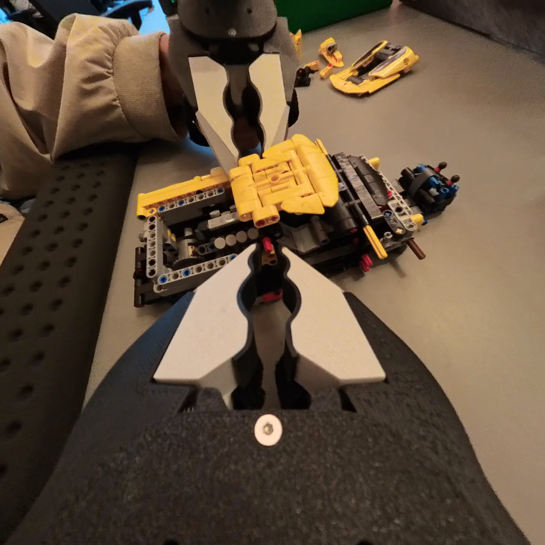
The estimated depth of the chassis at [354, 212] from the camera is 0.153 m.
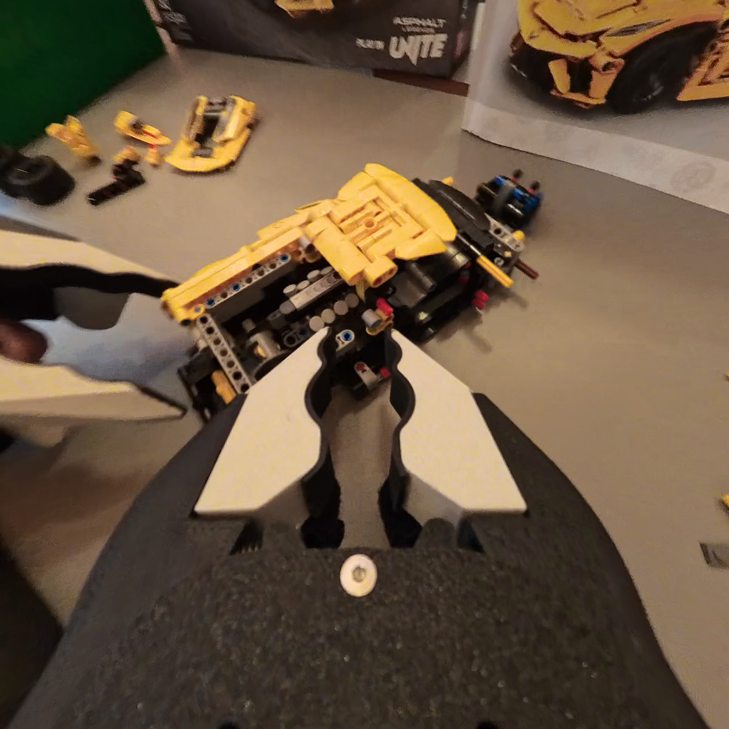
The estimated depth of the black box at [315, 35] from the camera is 0.327 m.
